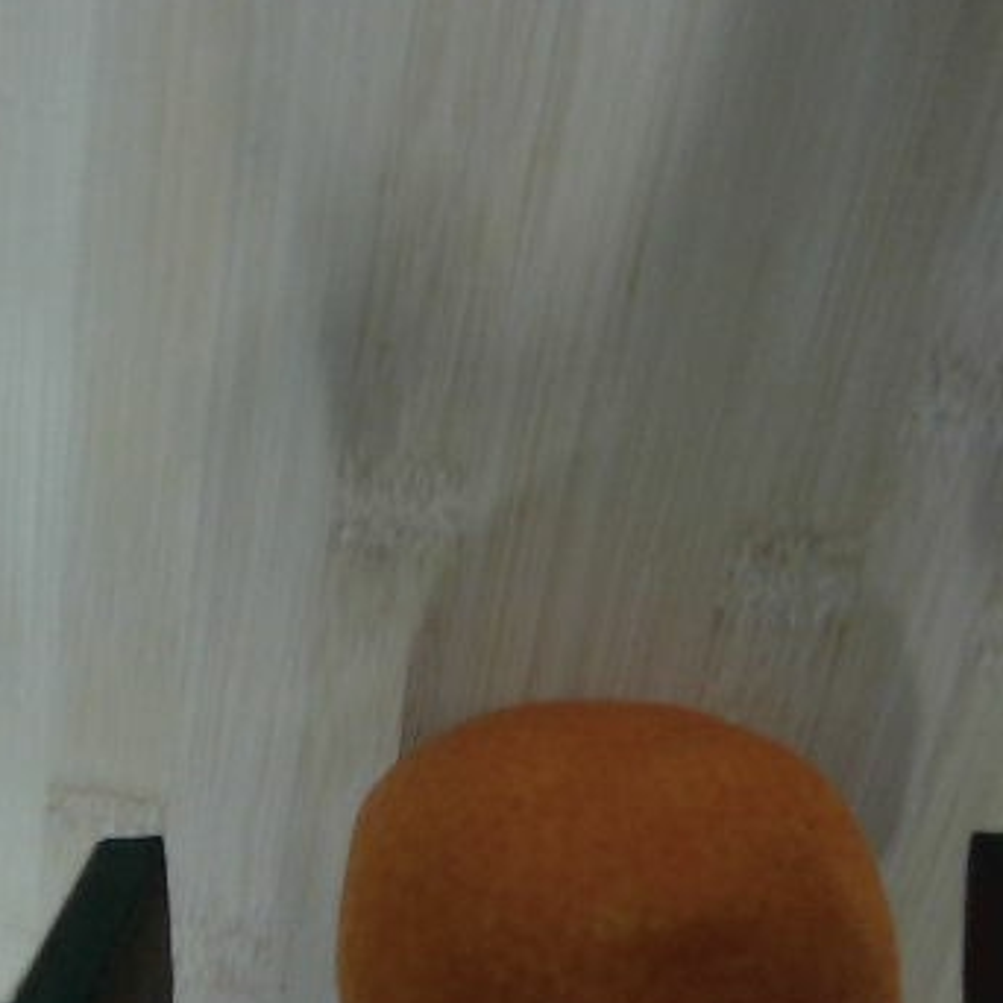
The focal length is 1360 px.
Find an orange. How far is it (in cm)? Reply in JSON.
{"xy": [608, 895], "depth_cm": 14.8}
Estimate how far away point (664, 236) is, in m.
0.16
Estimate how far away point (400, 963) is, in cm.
14.9
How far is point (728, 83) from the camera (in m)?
0.15
